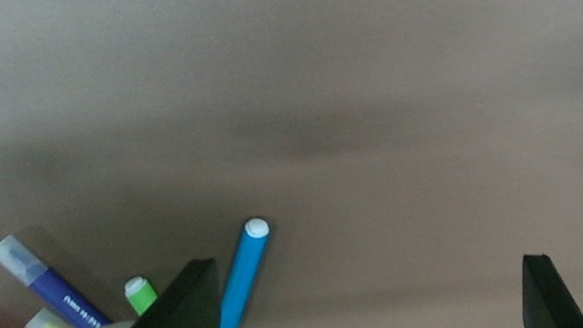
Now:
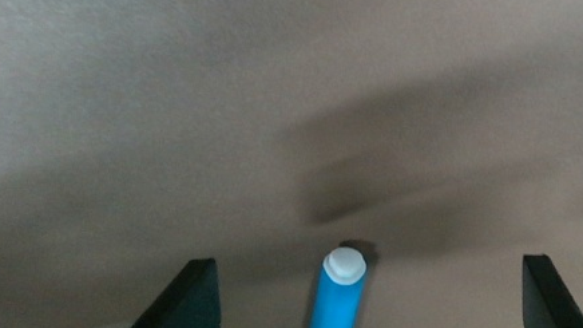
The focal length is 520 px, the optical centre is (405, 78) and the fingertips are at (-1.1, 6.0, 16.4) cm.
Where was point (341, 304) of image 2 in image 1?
[252, 248]
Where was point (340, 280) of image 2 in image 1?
[253, 235]
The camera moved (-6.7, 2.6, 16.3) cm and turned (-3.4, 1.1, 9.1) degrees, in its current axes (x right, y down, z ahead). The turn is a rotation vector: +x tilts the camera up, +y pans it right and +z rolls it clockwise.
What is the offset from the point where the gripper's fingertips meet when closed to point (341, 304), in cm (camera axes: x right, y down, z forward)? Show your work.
In image 1: (252, 248)
Lens distortion: small
Without the rotation = (252, 248) rotated by (3.4, -1.1, -9.1) degrees = (270, 238)
Parallax in x = 270 - 341 = -71 px
Pixels from centre = 270 - 405 = -135 px
Depth = (focal length * move right - pixels from centre * move ahead) / parallax = (520 * (-6.7) - (-135) * 16.3) / (-71) = (-3484 - (-2200.5)) / (-71) = -1283.5 / (-71) = 18.1 cm
Right of the camera = (x - centre x) * depth / focal length = (341 - 405) * 18.1 / 520 = -2.2 cm
Down from the camera = (y - centre y) * depth / focal length = (304 - 78) * 18.1 / 520 = 7.9 cm
Offset = (right, down, depth) - fingertips = (-2.2, 7.9, 18.1) - (-1.1, 6.0, 16.4) = (-1.1, 1.9, 1.7) cm
Between the fingers? no
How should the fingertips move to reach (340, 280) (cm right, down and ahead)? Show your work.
In image 1: (253, 235)
Lens distortion: small
Without the rotation = (253, 235) rotated by (3.4, -1.1, -9.1) degrees = (269, 225)
Parallax in x = 269 - 340 = -71 px
Pixels from centre = 269 - 405 = -136 px
Depth = (focal length * move right - pixels from centre * move ahead) / parallax = (520 * (-6.7) - (-136) * 16.3) / (-71) = (-3484 - (-2216.8)) / (-71) = -1267.2 / (-71) = 17.8 cm
Right of the camera = (x - centre x) * depth / focal length = (340 - 405) * 17.8 / 520 = -2.2 cm
Down from the camera = (y - centre y) * depth / focal length = (280 - 78) * 17.8 / 520 = 6.9 cm
Offset = (right, down, depth) - fingertips = (-2.2, 6.9, 17.8) - (-1.1, 6.0, 16.4) = (-1.1, 0.9, 1.4) cm
Between the fingers? maybe
